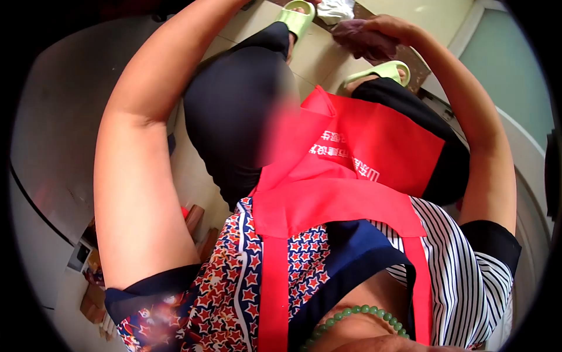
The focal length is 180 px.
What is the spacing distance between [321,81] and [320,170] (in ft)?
1.31

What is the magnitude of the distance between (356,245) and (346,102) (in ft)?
1.14

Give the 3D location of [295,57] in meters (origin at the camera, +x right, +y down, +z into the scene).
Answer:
(0.035, -0.399, 0.516)

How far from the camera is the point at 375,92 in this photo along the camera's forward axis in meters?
0.40

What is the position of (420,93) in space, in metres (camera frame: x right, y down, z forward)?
(0.523, -0.315, 0.496)

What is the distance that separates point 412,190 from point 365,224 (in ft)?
0.65

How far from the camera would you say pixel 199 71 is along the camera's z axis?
0.18 m

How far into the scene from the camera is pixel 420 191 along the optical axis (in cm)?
25.2

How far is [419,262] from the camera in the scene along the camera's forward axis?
12.4 cm

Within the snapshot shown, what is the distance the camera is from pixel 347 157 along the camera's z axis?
1.250 feet

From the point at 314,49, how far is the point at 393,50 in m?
0.32

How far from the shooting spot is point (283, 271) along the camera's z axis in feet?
0.47

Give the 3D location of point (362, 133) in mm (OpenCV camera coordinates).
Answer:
(153, -83, 331)

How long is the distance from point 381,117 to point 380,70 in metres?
0.28

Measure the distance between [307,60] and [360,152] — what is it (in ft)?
1.28

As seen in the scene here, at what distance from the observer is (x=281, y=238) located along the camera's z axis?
165 mm

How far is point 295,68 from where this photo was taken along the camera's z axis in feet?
1.79

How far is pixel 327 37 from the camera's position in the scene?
1.467 feet
